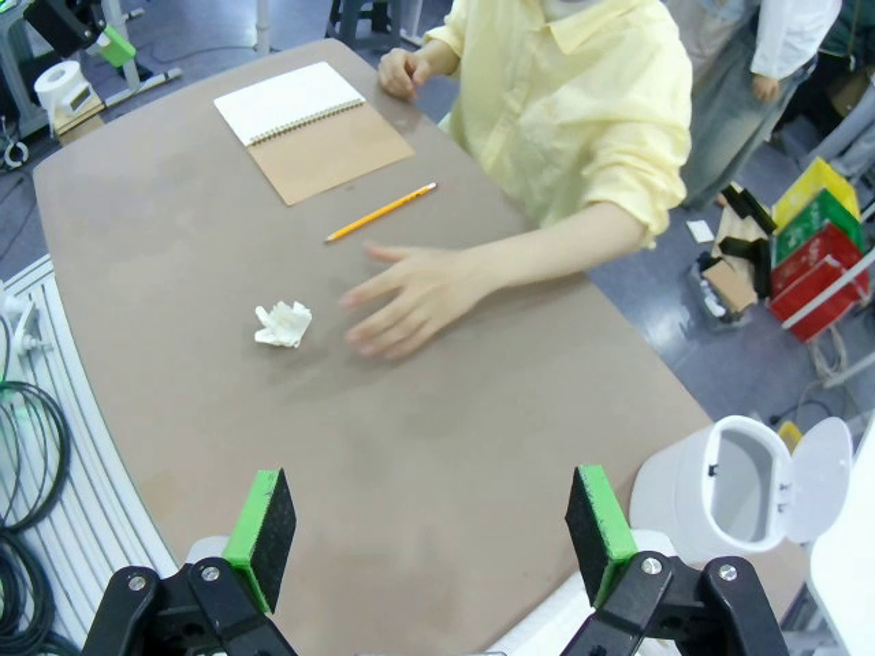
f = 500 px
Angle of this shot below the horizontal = 60°
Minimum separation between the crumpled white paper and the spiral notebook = 173 mm
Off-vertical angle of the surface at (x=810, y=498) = 16°
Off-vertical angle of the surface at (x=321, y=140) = 90°
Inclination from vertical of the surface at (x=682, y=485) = 3°
